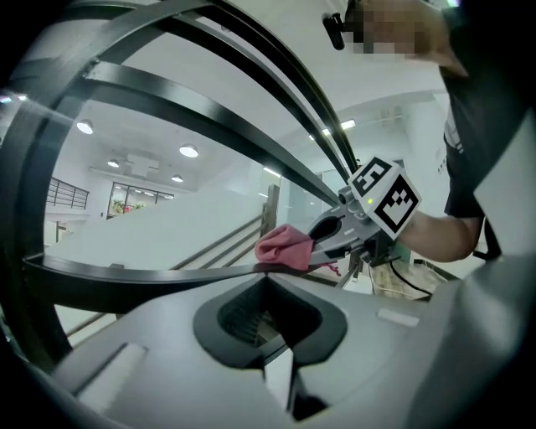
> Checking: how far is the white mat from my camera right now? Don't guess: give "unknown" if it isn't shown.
unknown
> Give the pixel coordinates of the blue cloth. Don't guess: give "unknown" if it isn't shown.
unknown
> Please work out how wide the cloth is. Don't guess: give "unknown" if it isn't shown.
2.3 inches
